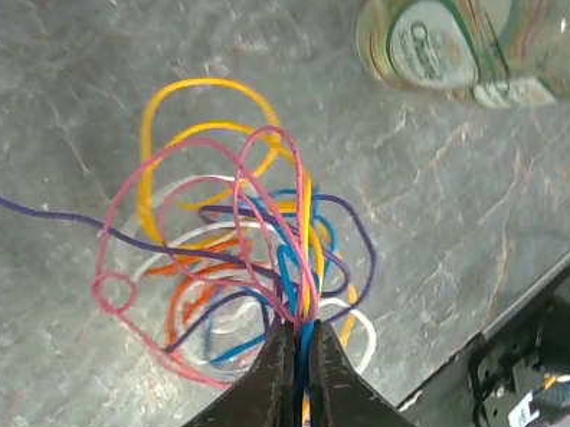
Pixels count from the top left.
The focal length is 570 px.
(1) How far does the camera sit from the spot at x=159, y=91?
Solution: approx. 10.6 in
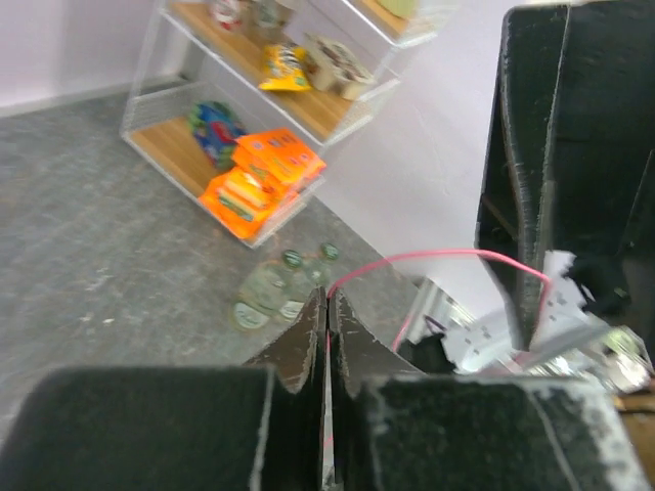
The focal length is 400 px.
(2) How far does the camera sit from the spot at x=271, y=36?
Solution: approx. 25.2 in
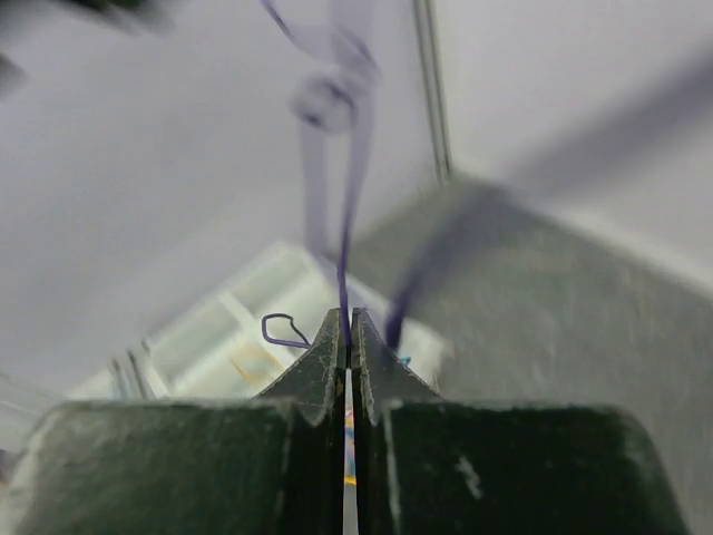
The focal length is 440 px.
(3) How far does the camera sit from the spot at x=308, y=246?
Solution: approx. 36.5 in
